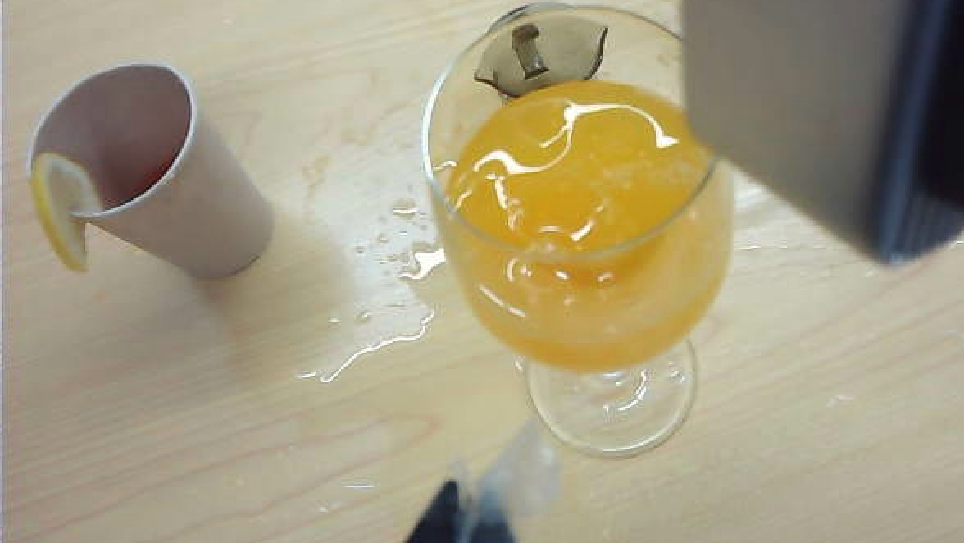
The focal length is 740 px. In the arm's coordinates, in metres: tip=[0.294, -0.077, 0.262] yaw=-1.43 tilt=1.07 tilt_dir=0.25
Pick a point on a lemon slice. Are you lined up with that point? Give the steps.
Lemon slice: pixel (63, 191)
Spot straight below the gripper: below the image
Error right in the image ≈ -0.199 m
Error up in the image ≈ 0.138 m
Image right, in the arm's axes = (cos(yaw), sin(yaw)) = (cos(-1.43), sin(-1.43)) = (0.140, -0.990)
Image up, in the arm's axes = (-sin(yaw), cos(yaw)) = (0.990, 0.140)
Move = error right * image right + error up * image up = -0.199 * (0.140, -0.990) + 0.138 * (0.990, 0.140) = (0.109, 0.216) m
New position = tip + move = (0.294, -0.077) + (0.109, 0.216) = (0.403, 0.139) m
Distance to move = sqrt(0.109^2 + 0.216^2) = 0.242 m
Lined up (within 0.02 m)? 0.242 >= 0.02, so no
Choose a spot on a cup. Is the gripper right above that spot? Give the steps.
Cup: pixel (181, 199)
Spot straight below the gripper: below the image
Error right in the image ≈ -0.169 m
Error up in the image ≈ 0.148 m
Image right, in the arm's axes = (cos(yaw), sin(yaw)) = (cos(-1.43), sin(-1.43)) = (0.140, -0.990)
Image up, in the arm's axes = (-sin(yaw), cos(yaw)) = (0.990, 0.140)
Move = error right * image right + error up * image up = -0.169 * (0.140, -0.990) + 0.148 * (0.990, 0.140) = (0.123, 0.188) m
New position = tip + move = (0.294, -0.077) + (0.123, 0.188) = (0.417, 0.111) m
Distance to move = sqrt(0.123^2 + 0.188^2) = 0.225 m
Lined up (within 0.02 m)? 0.225 >= 0.02, so no
